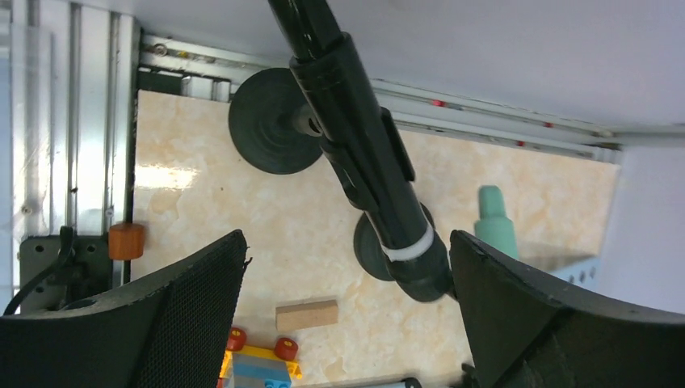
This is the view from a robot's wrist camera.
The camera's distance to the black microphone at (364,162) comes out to 185 mm.
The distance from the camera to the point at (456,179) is 475 mm.
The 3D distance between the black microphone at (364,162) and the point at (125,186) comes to 280 mm.
